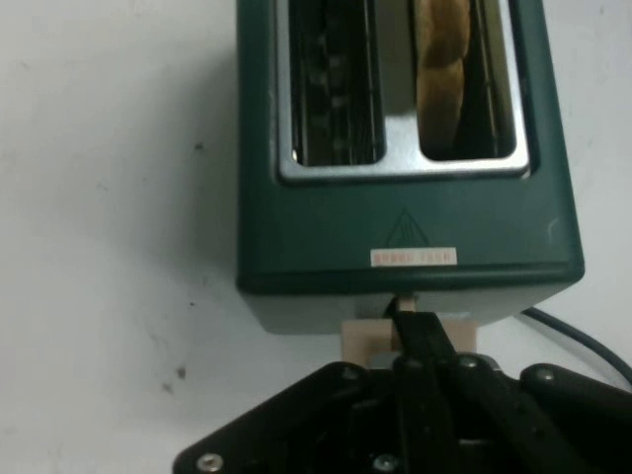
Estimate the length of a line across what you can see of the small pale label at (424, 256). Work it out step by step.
Physical size ≈ 3.0 cm
Opposite edges: (370, 258), (456, 256)
Size in pixels = sqrt((456 - 370)^2 + (258 - 256)^2) = 86 px
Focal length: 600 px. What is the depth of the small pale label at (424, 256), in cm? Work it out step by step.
Distance = focal length * physical size / size in pixels = 600 * 3.0 / 86 = 20.9 cm
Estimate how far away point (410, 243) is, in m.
0.213
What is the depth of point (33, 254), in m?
0.378
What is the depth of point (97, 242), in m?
0.379
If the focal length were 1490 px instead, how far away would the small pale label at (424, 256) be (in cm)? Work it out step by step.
Distance = focal length * physical size / size in pixels = 1490 * 3.0 / 86 = 52.0 cm
